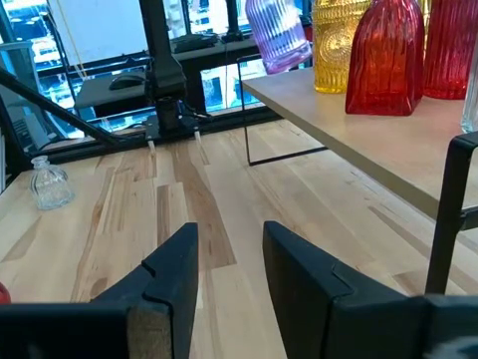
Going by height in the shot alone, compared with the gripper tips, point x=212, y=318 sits lower.
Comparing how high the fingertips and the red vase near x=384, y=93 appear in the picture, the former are lower.
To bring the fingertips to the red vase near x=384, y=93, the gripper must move 13.7cm right, 3.0cm up and 17.2cm forward.
